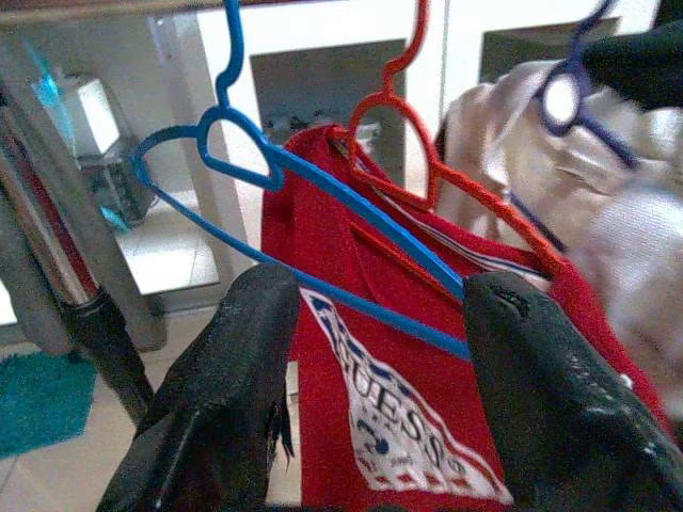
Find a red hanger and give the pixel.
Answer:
(401, 117)

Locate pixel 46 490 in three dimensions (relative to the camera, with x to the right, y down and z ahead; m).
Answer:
(-0.619, 0.480, 0.893)

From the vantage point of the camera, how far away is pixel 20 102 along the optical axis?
81.7cm

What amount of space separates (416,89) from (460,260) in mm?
567

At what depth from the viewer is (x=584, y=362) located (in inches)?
2.55

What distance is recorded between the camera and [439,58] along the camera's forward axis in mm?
700

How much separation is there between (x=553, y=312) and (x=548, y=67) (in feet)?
0.855

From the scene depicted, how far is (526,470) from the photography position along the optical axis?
0.072 metres

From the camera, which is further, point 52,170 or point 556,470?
point 52,170

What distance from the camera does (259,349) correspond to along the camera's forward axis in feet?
0.228

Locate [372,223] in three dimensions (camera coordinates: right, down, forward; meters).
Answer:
(0.011, -0.014, 0.189)

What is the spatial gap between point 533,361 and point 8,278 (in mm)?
1144

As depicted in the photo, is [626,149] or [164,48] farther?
[164,48]

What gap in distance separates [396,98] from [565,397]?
20.5 cm

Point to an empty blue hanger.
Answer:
[244,160]

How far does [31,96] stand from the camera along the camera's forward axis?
0.833 m

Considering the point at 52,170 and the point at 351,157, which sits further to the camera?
the point at 52,170

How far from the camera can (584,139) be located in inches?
10.39

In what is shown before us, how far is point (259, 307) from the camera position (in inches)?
3.09
